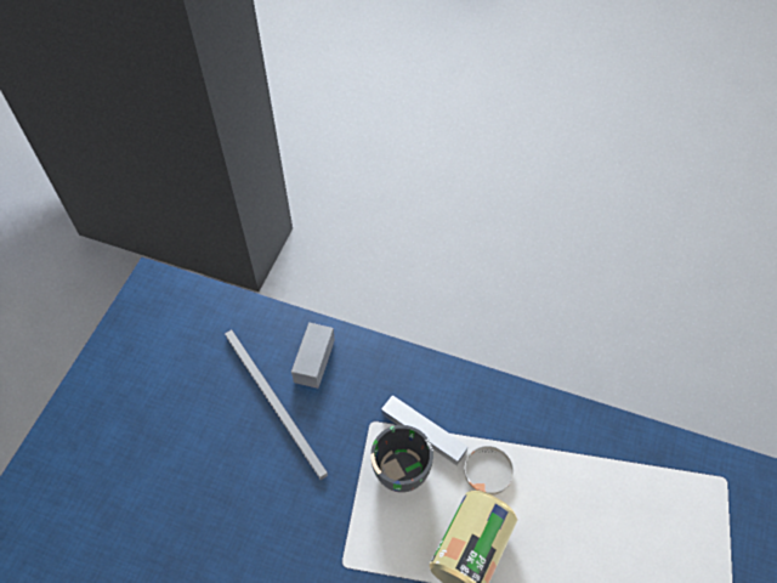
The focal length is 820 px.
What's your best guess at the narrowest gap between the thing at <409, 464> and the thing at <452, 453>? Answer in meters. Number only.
0.014

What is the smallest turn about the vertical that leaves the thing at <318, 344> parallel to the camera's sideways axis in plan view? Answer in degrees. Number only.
76

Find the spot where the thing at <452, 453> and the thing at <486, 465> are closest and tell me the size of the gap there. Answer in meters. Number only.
0.006

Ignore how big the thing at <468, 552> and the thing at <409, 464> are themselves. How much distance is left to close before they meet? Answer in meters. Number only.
0.053

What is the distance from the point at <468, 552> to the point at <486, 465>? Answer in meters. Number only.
0.157

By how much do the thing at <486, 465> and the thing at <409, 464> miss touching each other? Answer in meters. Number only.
0.048

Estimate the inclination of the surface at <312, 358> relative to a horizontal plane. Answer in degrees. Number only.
0

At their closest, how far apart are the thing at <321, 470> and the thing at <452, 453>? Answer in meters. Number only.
0.111

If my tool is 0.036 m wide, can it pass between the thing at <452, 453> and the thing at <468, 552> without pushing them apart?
Yep.

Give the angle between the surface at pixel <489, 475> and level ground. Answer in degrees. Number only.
0

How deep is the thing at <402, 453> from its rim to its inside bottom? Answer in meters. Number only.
0.059

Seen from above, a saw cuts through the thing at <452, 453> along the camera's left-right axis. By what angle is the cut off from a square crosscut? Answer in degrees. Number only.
53

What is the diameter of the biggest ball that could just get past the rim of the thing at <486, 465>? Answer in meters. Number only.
0.064

